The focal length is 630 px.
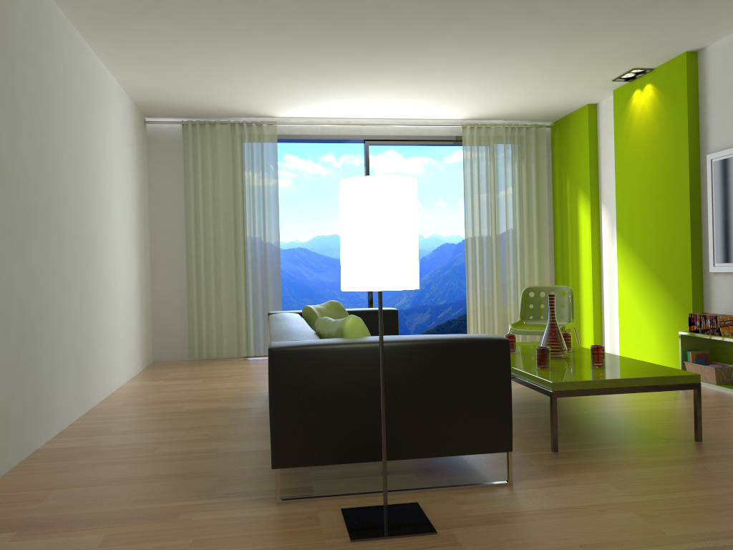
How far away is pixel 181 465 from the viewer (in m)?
3.07

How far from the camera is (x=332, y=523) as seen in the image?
91.0 inches

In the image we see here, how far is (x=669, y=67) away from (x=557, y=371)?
131 inches

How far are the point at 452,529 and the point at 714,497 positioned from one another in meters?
1.08

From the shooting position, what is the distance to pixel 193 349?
6854 millimetres

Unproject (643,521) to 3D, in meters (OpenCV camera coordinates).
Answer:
(0.98, 0.88, 2.26)

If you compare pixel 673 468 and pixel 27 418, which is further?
pixel 27 418

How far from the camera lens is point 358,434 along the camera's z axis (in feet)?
8.37

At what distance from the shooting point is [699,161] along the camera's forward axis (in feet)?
16.9

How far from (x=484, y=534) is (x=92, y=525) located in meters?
1.44

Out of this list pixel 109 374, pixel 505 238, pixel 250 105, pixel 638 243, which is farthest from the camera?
pixel 505 238

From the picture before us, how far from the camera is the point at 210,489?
272 cm

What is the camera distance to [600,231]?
6742mm

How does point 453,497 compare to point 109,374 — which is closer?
point 453,497

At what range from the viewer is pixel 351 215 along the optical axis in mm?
2215

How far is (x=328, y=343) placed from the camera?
2.56 meters

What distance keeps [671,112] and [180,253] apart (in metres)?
5.01

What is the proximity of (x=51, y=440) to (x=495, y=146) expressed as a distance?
218 inches

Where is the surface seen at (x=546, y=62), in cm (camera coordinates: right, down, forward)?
(151, -178, 534)

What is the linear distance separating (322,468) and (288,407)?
62cm

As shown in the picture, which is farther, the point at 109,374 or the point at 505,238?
the point at 505,238

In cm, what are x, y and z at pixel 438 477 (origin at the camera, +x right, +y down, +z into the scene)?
(32, 89, 280)

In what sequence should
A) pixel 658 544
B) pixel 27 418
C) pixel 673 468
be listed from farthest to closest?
pixel 27 418
pixel 673 468
pixel 658 544
